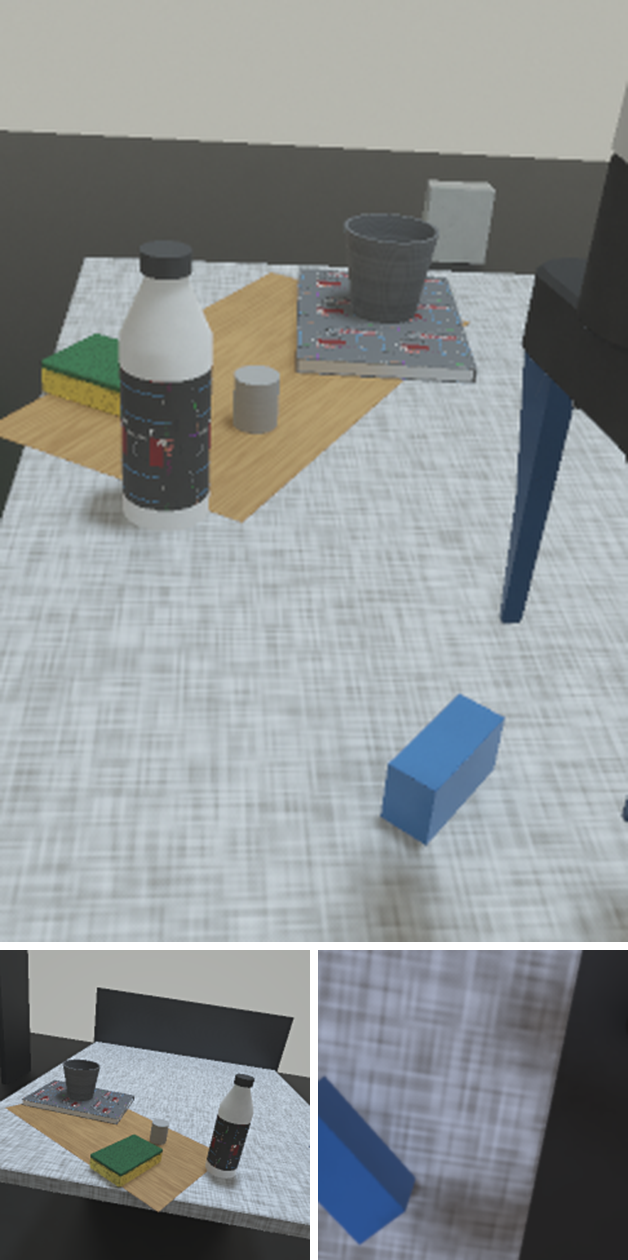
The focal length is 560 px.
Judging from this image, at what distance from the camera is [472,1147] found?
0.25 metres

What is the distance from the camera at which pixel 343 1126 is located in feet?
0.74

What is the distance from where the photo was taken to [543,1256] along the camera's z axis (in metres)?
1.22

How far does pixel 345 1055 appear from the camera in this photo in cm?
23.9

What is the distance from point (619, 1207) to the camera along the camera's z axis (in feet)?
3.89
